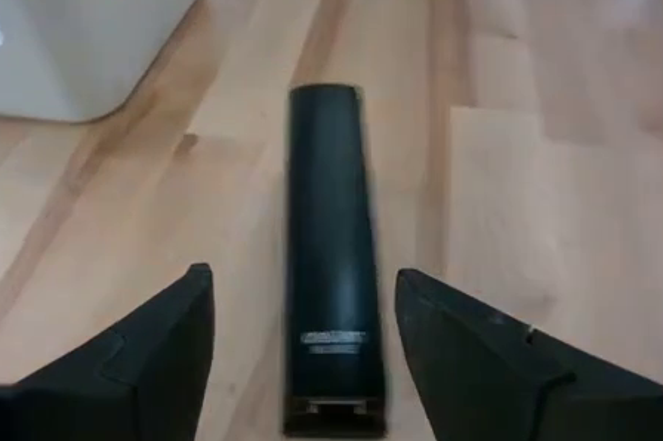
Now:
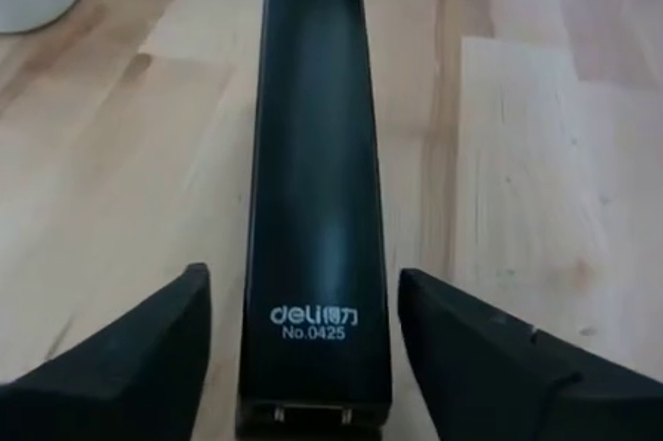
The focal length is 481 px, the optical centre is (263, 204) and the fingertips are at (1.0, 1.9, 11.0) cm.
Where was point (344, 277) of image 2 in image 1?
[355, 309]
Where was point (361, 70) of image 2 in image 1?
[361, 156]
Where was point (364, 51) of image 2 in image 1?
[362, 139]
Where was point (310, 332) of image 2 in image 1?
[332, 348]
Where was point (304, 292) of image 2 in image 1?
[327, 321]
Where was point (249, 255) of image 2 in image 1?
[284, 296]
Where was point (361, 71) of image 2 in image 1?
[361, 157]
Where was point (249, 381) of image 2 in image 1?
[289, 384]
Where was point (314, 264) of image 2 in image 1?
[333, 299]
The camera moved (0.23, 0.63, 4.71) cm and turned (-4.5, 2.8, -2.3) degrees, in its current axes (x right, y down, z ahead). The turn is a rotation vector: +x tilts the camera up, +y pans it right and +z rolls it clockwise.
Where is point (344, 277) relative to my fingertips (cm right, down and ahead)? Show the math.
In image 1: (355, 309)
Lens distortion: small, but the shift is too small to rely on once the turn is undone
Depth ≈ 9.9 cm
Right of the camera = (x - centre x) * depth / focal length = (344 - 263) * 9.9 / 481 = 1.7 cm
Down from the camera = (y - centre y) * depth / focal length = (277 - 204) * 9.9 / 481 = 1.5 cm
From the fingertips = (right, down, depth) - fingertips = (1.7, 1.5, 9.9) - (1.0, 1.9, 11.0) = (0.7, -0.4, -1.1) cm
Between the fingers? yes
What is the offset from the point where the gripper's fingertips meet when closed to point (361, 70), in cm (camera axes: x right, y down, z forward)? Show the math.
In image 1: (361, 156)
Lens distortion: small
With the camera's turn undone = (361, 156) rotated by (4.5, -2.8, 2.3) degrees = (340, 122)
Parallax in y = 122 - 70 = 52 px
Pixels from centre = 122 - 204 = -82 px
Depth = (focal length * move down - pixels from centre * move ahead) / parallax = (481 * 0.63 - (-82) * 4.71) / 52 = (303.03 - (-386.22)) / 52 = 689.25 / 52 = 13.3 cm
Right of the camera = (x - centre x) * depth / focal length = (361 - 263) * 13.3 / 481 = 2.7 cm
Down from the camera = (y - centre y) * depth / focal length = (70 - 204) * 13.3 / 481 = -3.7 cm
From the fingertips = (right, down, depth) - fingertips = (2.7, -3.7, 13.3) - (1.0, 1.9, 11.0) = (1.7, -5.6, 2.3) cm
Between the fingers? no
